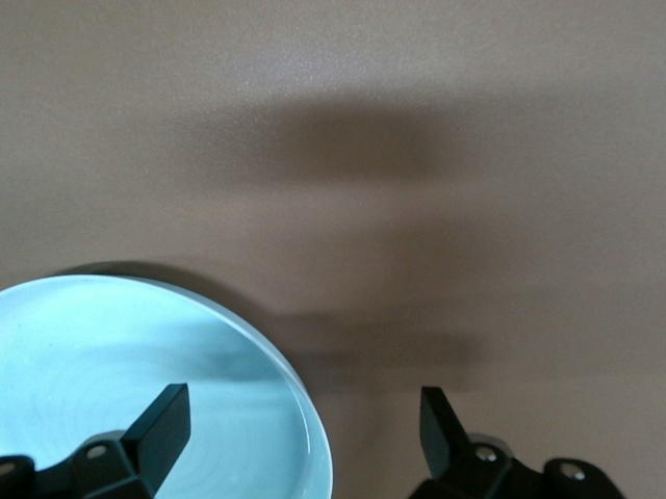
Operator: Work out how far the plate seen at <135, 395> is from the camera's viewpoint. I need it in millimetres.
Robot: The depth of the plate seen at <135, 395> is 190 mm.
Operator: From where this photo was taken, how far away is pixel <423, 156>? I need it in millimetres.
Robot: From where the picture was taken, pixel <423, 156> is about 151 mm away.
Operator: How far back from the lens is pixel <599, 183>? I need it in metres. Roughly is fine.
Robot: The z-distance from the camera to pixel <599, 183> is 0.15 m.
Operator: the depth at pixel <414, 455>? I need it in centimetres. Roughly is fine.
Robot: In this image, the depth of pixel <414, 455> is roughly 19 cm.
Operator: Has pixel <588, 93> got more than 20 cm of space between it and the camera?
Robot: no
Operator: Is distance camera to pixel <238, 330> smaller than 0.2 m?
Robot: yes
